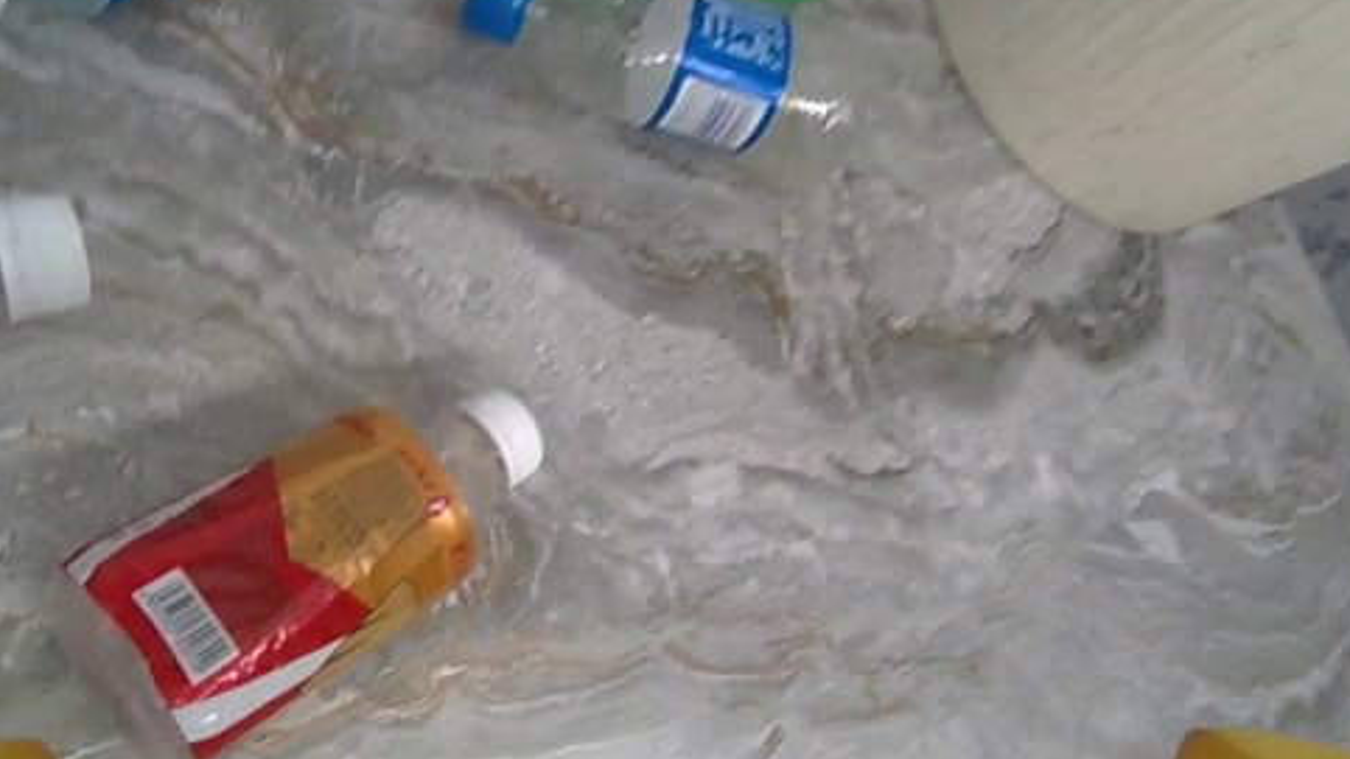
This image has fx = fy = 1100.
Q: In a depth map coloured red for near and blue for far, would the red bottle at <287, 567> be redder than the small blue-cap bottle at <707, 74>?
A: yes
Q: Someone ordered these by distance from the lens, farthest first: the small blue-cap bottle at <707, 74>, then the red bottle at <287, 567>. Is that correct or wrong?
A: correct
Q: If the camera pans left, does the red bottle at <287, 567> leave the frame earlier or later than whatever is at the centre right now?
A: later
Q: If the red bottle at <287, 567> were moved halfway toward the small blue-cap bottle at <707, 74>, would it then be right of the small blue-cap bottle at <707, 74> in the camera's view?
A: no
